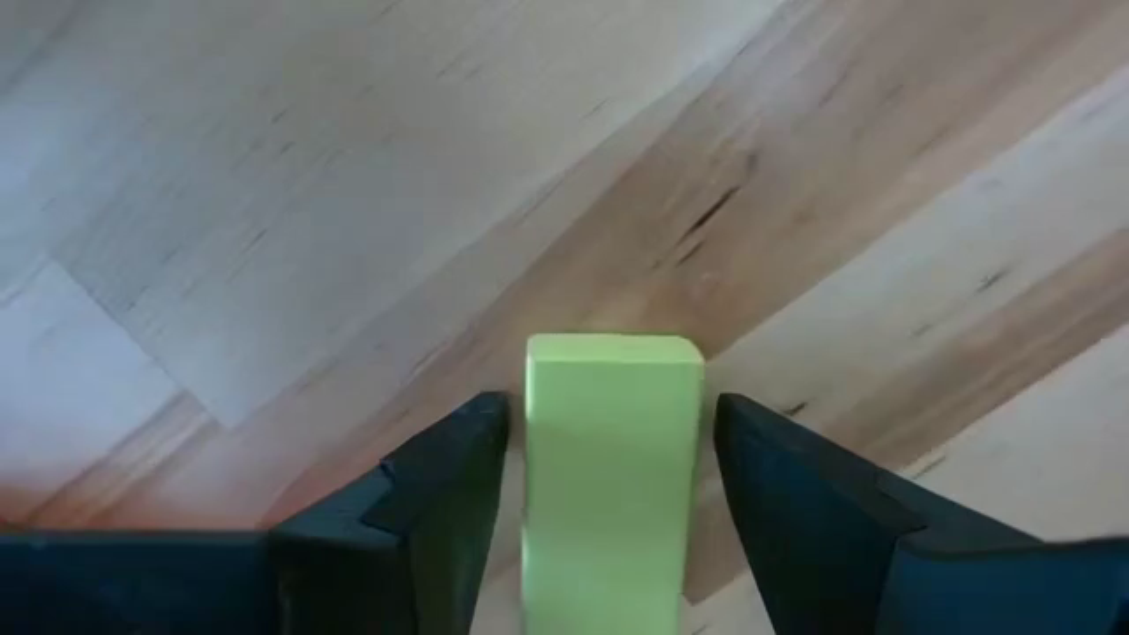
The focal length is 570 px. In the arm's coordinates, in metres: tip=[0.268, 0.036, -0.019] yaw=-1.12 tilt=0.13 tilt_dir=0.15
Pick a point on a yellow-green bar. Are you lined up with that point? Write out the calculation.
Yellow-green bar: pixel (611, 463)
Spot straight below the gripper: (621, 422)
Gap right in the image ≈ -0.003 m
Gap up in the image ≈ 0.000 m
Image right, in the arm's axes = (cos(yaw), sin(yaw)) = (cos(-1.12), sin(-1.12)) = (0.436, -0.900)
Image up, in the arm's axes = (-sin(yaw), cos(yaw)) = (0.900, 0.436)
Move = gap right * image right + gap up * image up = -0.003 * (0.436, -0.900) + 0.000 * (0.900, 0.436) = (-0.001, 0.003) m
Goal = tip + move = (0.268, 0.036) + (-0.001, 0.003) = (0.267, 0.039) m
Distance to move = sqrt((-0.001)^2 + 0.003^2) = 0.003 m
Lined up (within 0.02 m)? 0.003 < 0.02, so yes
